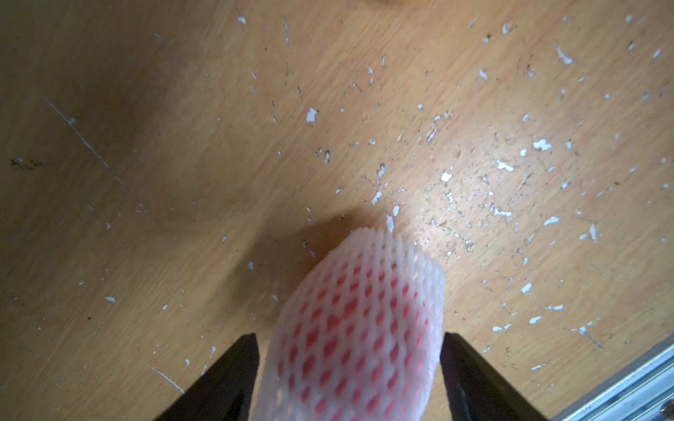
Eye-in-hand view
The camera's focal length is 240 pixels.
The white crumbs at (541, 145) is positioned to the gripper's right.
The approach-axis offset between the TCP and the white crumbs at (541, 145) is 9cm.
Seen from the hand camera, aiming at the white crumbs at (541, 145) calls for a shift up.
